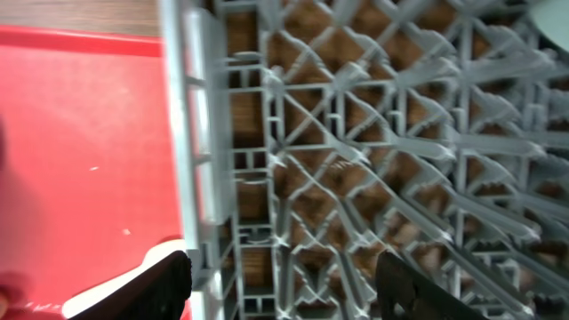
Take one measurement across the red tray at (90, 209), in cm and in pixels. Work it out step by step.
Real size ≈ 25.0 cm
Opposite edges: (90, 34), (90, 286)
Apparent size = 286 - 34 = 252 px
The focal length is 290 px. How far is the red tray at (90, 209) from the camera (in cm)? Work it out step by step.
Depth = focal length × real size / apparent size = 290 × 25.0 / 252 = 28.8 cm
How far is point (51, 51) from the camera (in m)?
0.27
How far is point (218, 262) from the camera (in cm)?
22.2
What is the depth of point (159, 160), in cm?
27.7
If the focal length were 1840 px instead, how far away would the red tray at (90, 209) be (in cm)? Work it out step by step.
Depth = focal length × real size / apparent size = 1840 × 25.0 / 252 = 182.5 cm
